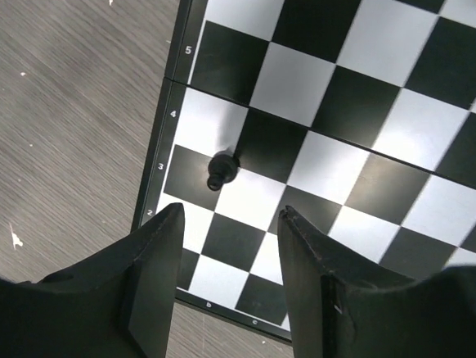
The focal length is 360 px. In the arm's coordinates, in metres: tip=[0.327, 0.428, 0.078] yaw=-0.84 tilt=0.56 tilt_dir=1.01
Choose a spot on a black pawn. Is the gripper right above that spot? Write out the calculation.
Black pawn: at (223, 165)
Spot straight below the gripper: (242, 173)
Gap right in the image ≈ -0.009 m
Gap up in the image ≈ 0.005 m
Image right, in the arm's axes = (cos(yaw), sin(yaw)) = (cos(-0.84), sin(-0.84)) = (0.667, -0.745)
Image up, in the arm's axes = (-sin(yaw), cos(yaw)) = (0.745, 0.667)
Move = gap right × image right + gap up × image up = -0.009 × (0.667, -0.745) + 0.005 × (0.745, 0.667) = (-0.002, 0.010) m
Goal = tip + move = (0.327, 0.428) + (-0.002, 0.010) = (0.325, 0.438) m
Distance to move = √((-0.002)² + 0.010²) = 0.010 m
Lined up (within 0.02 m)? 0.010 < 0.02, so yes
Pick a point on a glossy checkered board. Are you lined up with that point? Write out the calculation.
Glossy checkered board: at (390, 97)
Spot straight below the gripper: (242, 173)
Gap right in the image ≈ 0.069 m
Gap up in the image ≈ 0.043 m
Image right, in the arm's axes = (cos(yaw), sin(yaw)) = (cos(-0.84), sin(-0.84)) = (0.667, -0.745)
Image up, in the arm's axes = (-sin(yaw), cos(yaw)) = (0.745, 0.667)
Move = gap right × image right + gap up × image up = 0.069 × (0.667, -0.745) + 0.043 × (0.745, 0.667) = (0.078, -0.023) m
Goal = tip + move = (0.327, 0.428) + (0.078, -0.023) = (0.405, 0.405) m
Distance to move = √(0.078² + (-0.023)²) = 0.081 m
Lined up (within 0.02 m)? 0.081 ≥ 0.02, so no
